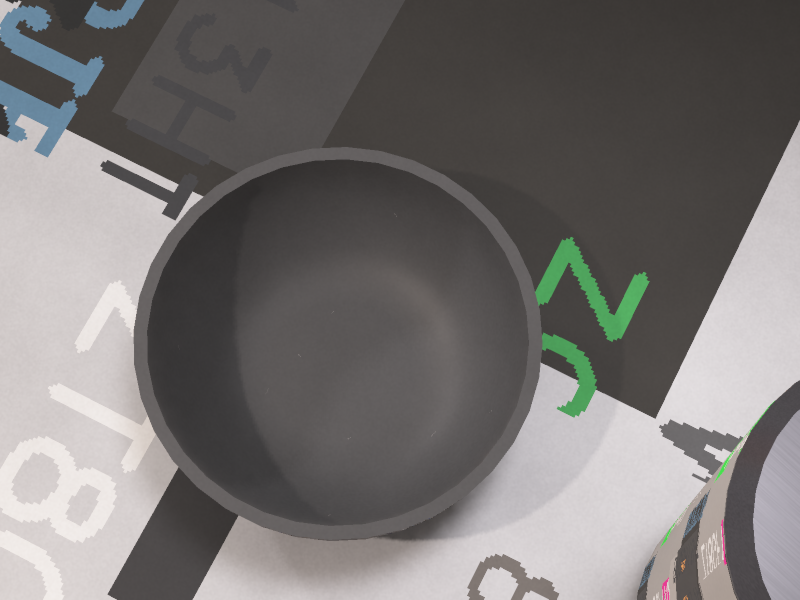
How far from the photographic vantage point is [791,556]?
310 millimetres

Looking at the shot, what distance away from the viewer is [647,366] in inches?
17.56

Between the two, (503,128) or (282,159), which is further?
(503,128)

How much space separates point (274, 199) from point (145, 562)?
0.089m

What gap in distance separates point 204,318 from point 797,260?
5.64 inches

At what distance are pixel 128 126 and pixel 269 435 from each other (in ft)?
0.285

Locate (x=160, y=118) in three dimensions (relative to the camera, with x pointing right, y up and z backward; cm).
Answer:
(-5.9, 4.5, -46.3)

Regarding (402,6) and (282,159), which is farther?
(402,6)

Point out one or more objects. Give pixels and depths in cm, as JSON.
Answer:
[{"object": "bowl", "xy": [337, 343], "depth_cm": 44.2}]

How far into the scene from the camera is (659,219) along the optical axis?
457 mm

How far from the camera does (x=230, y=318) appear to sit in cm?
44.1

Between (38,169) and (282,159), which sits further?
(38,169)

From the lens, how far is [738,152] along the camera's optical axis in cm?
46.3

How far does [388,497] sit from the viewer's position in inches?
16.68

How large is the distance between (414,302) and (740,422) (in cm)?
8.2

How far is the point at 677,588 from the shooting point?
364mm

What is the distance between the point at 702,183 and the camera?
1.510ft

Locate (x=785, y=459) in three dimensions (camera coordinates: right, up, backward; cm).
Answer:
(6.5, -2.7, -31.5)
